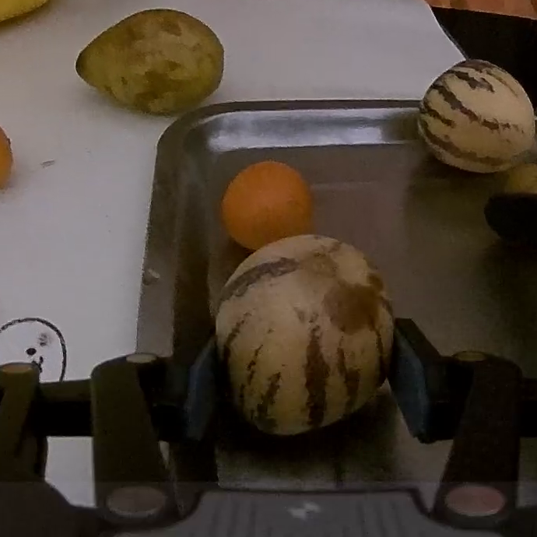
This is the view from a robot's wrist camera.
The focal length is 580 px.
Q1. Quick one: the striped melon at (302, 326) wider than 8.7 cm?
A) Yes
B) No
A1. B) No

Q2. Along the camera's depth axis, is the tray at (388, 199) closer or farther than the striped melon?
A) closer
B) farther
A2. B) farther

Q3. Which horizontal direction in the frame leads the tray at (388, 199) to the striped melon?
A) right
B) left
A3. B) left

